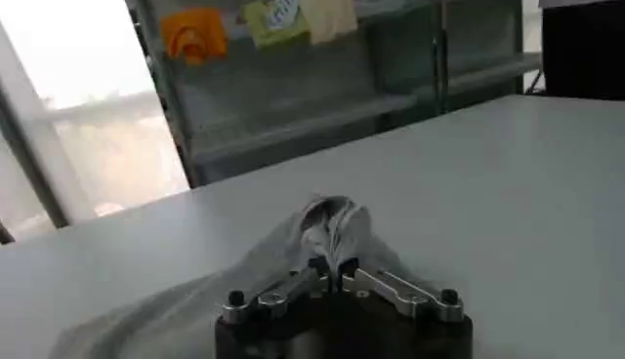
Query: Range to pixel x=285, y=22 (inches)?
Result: 41.4in.
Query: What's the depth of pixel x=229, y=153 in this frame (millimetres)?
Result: 1114mm.
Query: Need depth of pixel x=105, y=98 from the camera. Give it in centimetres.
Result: 145.5cm.
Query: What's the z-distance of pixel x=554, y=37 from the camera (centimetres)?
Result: 111.8cm.
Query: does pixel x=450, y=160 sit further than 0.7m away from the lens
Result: No.
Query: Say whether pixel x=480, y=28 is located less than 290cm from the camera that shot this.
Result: Yes.
